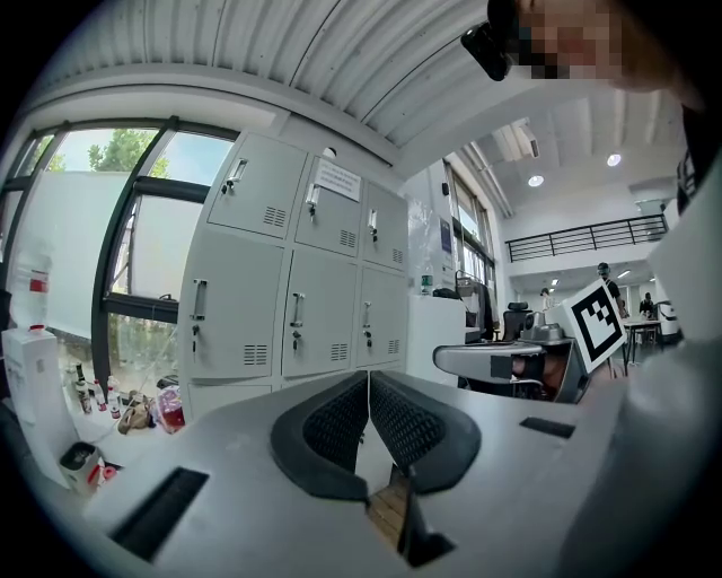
Operator: Straight-line distance, the surface at (414, 343) to the surface at (485, 221) in mm? Leave out the unit.
Robot: 5796
Operator: Would you say the surface at (485, 221) or the surface at (414, 343) is farther from the camera?
Robot: surface at (485, 221)
Operator: What depth does the camera see the surface at (221, 386) at in mm? Leave out the unit.
Robot: 371
Operator: Tell me how far into the scene the surface at (376, 183) sits, measured from the camera. Answer in mm. Leave out the unit.
Robot: 797
